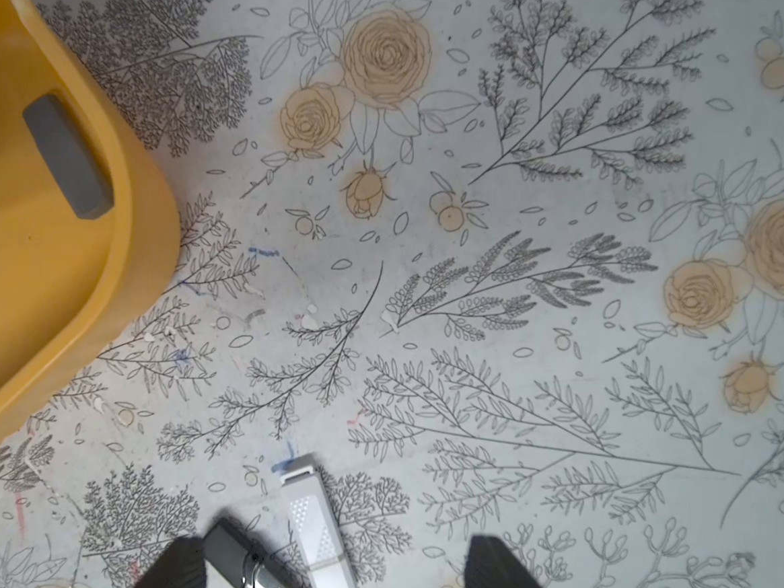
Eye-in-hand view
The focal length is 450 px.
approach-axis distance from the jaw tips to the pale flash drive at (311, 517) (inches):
3
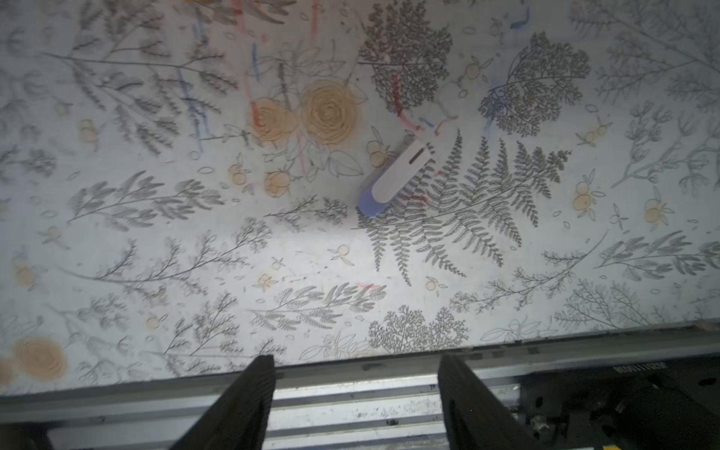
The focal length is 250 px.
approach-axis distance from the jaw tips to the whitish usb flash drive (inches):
4
